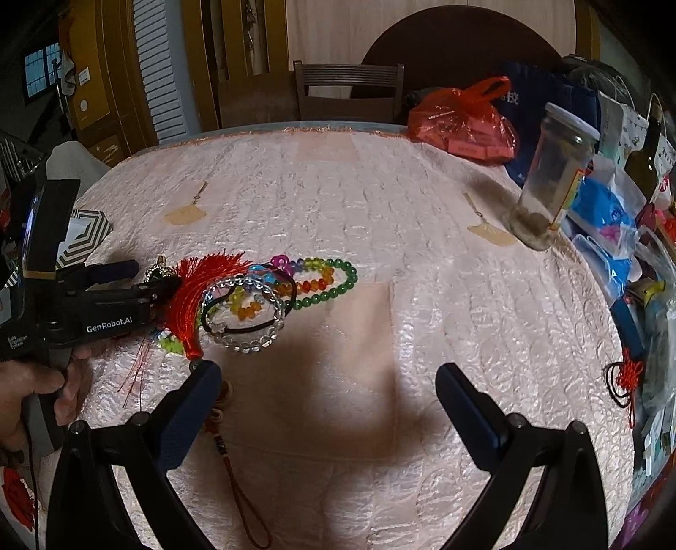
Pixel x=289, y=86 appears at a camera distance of 74.3 cm.
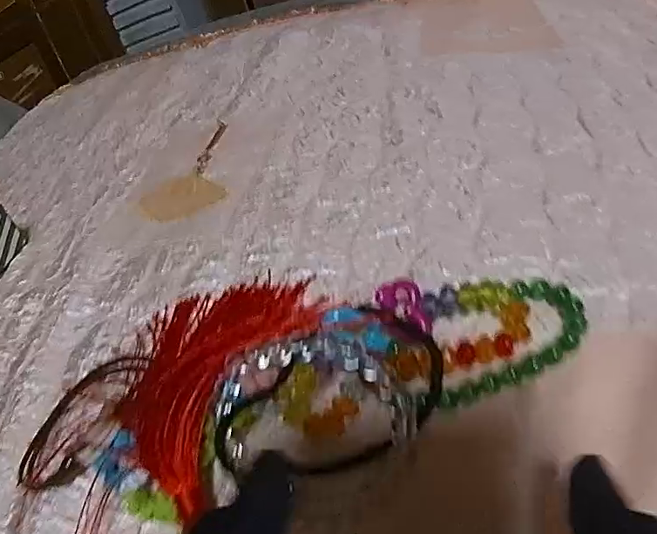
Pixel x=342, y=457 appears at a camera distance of 15.8 cm.
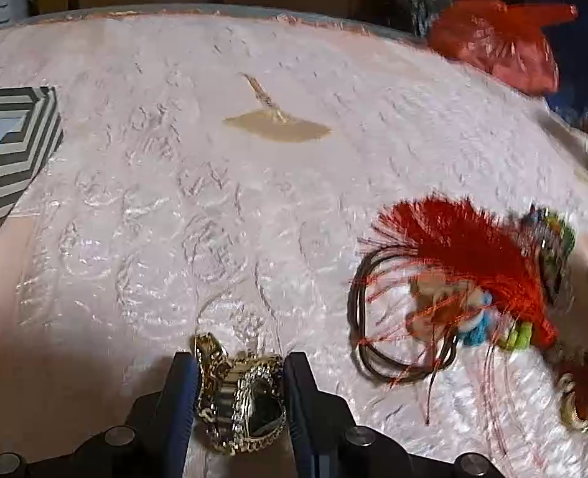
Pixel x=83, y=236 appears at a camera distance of 15.1 cm.
